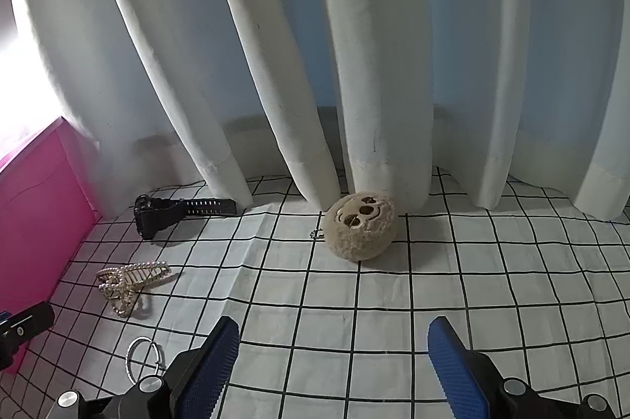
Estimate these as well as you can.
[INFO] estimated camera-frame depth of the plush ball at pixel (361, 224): 0.269 metres
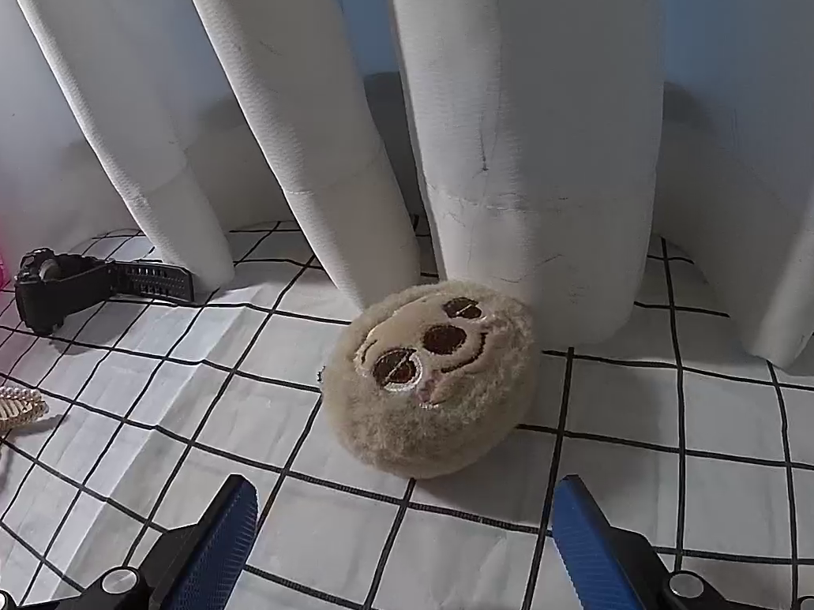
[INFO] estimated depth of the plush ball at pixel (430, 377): 0.142 metres
